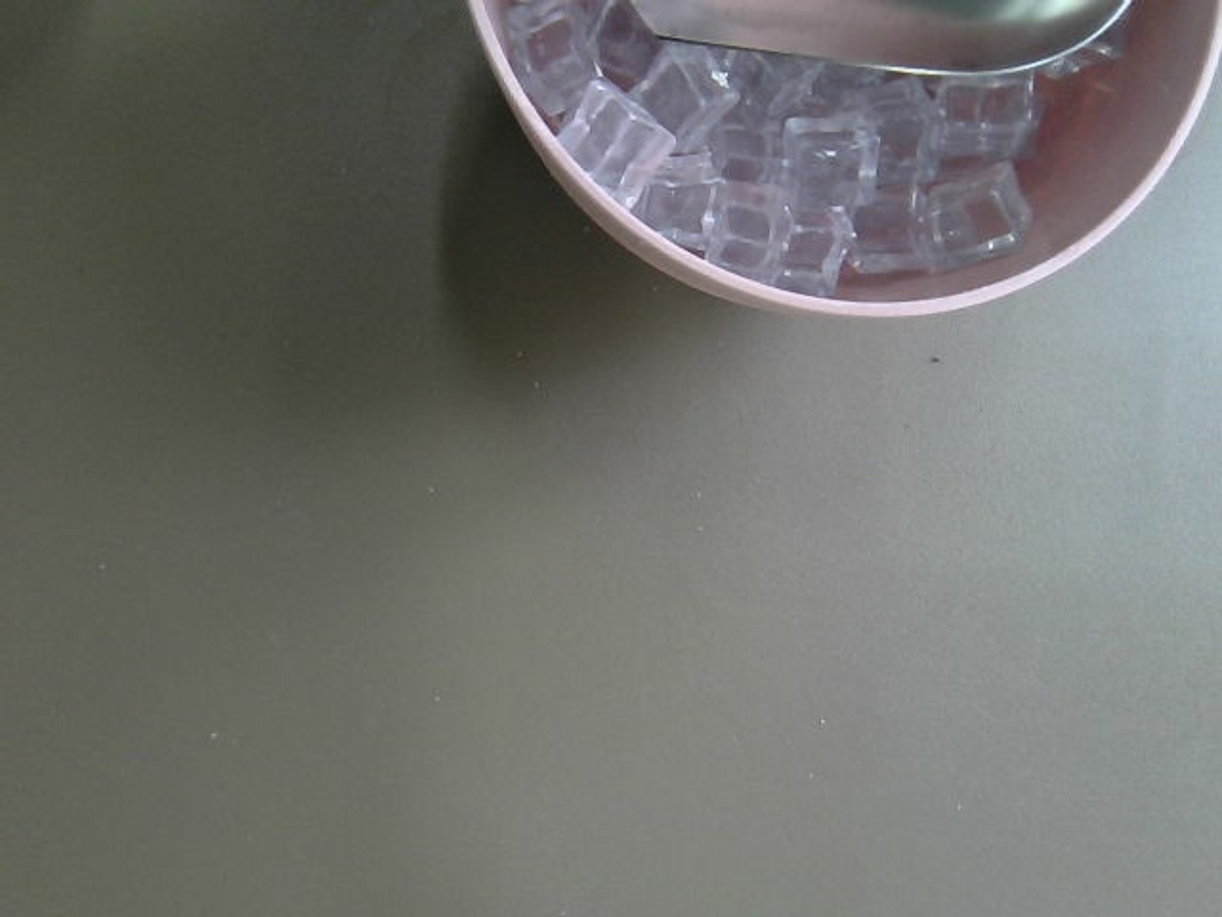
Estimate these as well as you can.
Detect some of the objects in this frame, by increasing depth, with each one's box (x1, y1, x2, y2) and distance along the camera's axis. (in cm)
1. clear plastic ice cube: [558, 78, 676, 208]; 23.5 cm
2. clear plastic ice cube: [506, 0, 598, 118]; 24.2 cm
3. clear plastic ice cube: [590, 0, 663, 92]; 24.2 cm
4. clear plastic ice cube: [632, 42, 739, 153]; 24.5 cm
5. pink bowl: [468, 0, 1222, 317]; 24.6 cm
6. clear plastic ice cube: [926, 162, 1033, 269]; 24.6 cm
7. clear plastic ice cube: [722, 50, 817, 124]; 24.7 cm
8. clear plastic ice cube: [768, 59, 840, 122]; 25.0 cm
9. clear plastic ice cube: [819, 61, 890, 97]; 25.0 cm
10. clear plastic ice cube: [936, 73, 1043, 160]; 25.2 cm
11. clear plastic ice cube: [636, 151, 720, 252]; 25.2 cm
12. clear plastic ice cube: [708, 109, 783, 183]; 25.3 cm
13. clear plastic ice cube: [850, 76, 943, 187]; 25.4 cm
14. clear plastic ice cube: [783, 113, 878, 212]; 25.5 cm
15. clear plastic ice cube: [850, 187, 934, 275]; 25.6 cm
16. clear plastic ice cube: [706, 181, 792, 283]; 25.7 cm
17. clear plastic ice cube: [775, 208, 853, 296]; 25.9 cm

